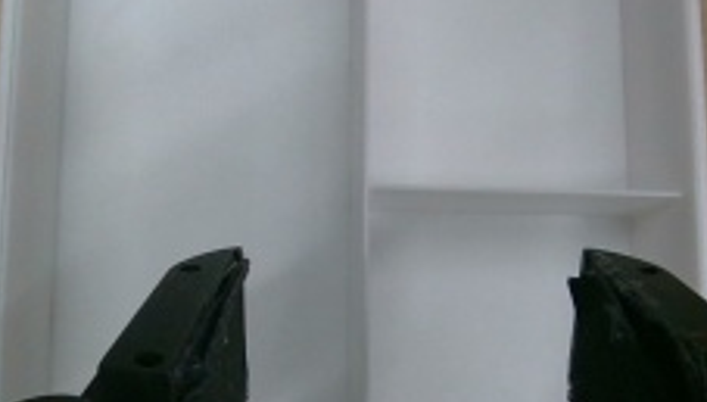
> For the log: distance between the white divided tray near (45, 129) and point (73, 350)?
Around 0.054 m
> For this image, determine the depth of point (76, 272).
Around 0.166 m
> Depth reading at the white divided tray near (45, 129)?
Around 0.166 m
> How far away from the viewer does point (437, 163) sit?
Around 0.180 m
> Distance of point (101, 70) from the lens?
Around 0.176 m
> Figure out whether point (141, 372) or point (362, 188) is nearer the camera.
Point (141, 372)
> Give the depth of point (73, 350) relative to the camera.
Around 0.162 m
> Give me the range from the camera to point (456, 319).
Around 0.172 m
